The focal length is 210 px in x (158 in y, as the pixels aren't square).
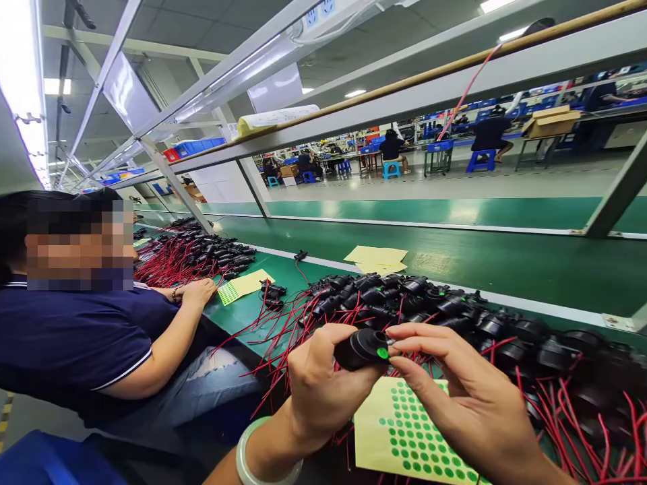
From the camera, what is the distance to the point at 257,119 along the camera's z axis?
0.496m

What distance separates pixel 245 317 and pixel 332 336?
54.6 cm

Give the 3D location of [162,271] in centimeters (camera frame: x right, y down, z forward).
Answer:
(-77.9, 19.0, 95.6)

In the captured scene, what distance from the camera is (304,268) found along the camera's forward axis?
0.769 meters

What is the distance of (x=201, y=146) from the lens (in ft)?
2.746

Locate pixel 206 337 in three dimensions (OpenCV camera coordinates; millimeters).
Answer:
(-448, 485, 767)

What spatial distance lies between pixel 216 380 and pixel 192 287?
0.369m

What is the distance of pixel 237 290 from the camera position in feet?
2.351

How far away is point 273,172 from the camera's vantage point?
22.070 feet

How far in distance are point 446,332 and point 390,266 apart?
1.700ft

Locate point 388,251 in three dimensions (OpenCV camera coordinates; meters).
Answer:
(0.221, 0.044, 0.742)

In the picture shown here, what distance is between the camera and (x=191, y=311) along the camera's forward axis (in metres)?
0.556

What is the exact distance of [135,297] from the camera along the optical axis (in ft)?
1.746

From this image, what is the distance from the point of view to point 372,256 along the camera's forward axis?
0.729 metres

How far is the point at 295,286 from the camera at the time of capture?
71.0 centimetres
